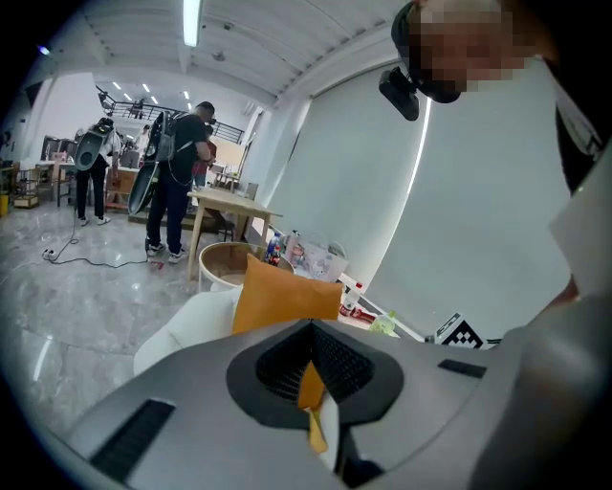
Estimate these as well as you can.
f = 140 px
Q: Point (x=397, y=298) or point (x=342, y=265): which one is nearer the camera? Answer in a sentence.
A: Of point (x=397, y=298) and point (x=342, y=265), nearest the camera position is point (x=397, y=298).
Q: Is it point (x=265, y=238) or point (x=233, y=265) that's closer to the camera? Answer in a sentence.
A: Out of point (x=265, y=238) and point (x=233, y=265), closest to the camera is point (x=233, y=265).
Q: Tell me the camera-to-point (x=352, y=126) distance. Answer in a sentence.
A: Point (x=352, y=126) sits 39.5 inches from the camera.
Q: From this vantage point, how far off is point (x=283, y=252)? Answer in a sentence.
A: Point (x=283, y=252) has a depth from the camera of 49.3 inches.
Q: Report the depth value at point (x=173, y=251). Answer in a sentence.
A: The camera is separated from point (x=173, y=251) by 43.4 inches.
